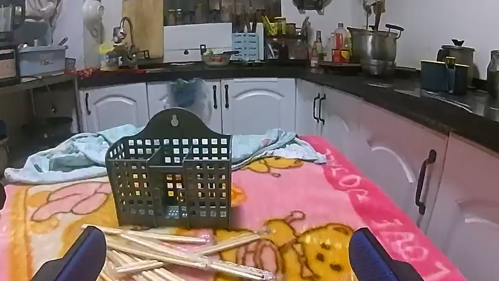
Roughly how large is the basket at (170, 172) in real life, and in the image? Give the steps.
Physical size ≈ 17.4 cm
Opposite edges: (167, 226), (168, 109)
Size in the image = sqrt((168 - 167)^2 + (226 - 109)^2) = 117 px
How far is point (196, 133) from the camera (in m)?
0.448
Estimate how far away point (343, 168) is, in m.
0.611
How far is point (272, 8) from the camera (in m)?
1.979
